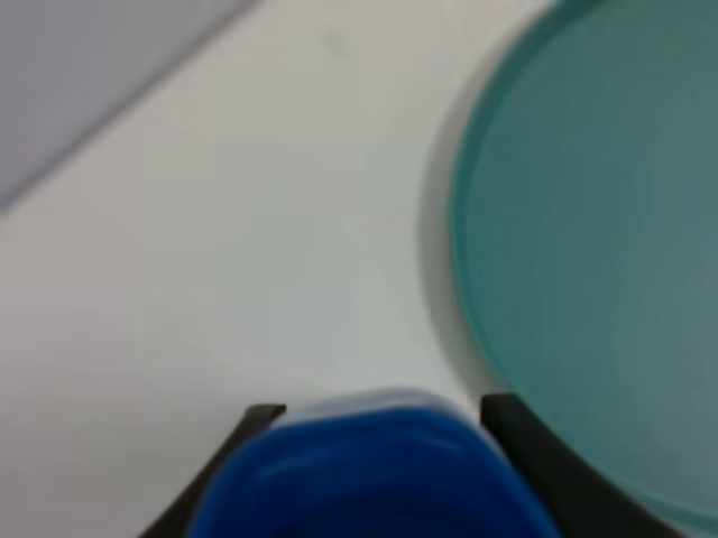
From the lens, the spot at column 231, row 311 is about 240 mm away.
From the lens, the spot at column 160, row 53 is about 261 mm away.
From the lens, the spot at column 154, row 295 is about 244 mm away.
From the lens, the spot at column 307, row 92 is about 260 mm away.
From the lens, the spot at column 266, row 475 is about 94 mm away.
